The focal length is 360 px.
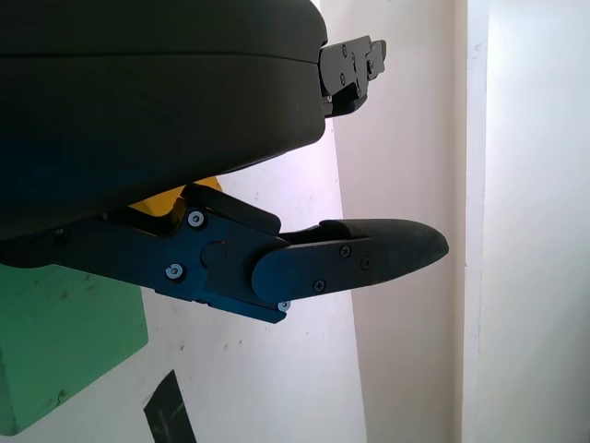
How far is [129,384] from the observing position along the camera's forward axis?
182 mm

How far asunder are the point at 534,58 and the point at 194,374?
614 mm

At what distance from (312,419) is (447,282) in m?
0.32

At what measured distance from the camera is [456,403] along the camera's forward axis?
64.7 centimetres

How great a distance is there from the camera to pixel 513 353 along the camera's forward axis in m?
0.66

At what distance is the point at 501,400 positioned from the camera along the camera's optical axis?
2.243ft

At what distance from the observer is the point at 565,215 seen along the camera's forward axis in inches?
22.74

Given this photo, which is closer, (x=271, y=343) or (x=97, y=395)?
(x=97, y=395)

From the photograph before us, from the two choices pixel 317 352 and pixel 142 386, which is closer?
pixel 142 386

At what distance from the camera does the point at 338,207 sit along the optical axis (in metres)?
0.61

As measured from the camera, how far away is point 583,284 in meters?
0.60

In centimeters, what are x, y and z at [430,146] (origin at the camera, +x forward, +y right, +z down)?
(56.5, 21.5, -11.3)

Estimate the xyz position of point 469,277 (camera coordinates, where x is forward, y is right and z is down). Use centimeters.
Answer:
(56.2, 27.4, 9.2)

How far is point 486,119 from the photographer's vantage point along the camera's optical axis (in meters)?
0.51

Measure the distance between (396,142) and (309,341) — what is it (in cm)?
33.3

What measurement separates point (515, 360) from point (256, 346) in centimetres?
57.2

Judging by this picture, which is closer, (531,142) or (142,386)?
(142,386)
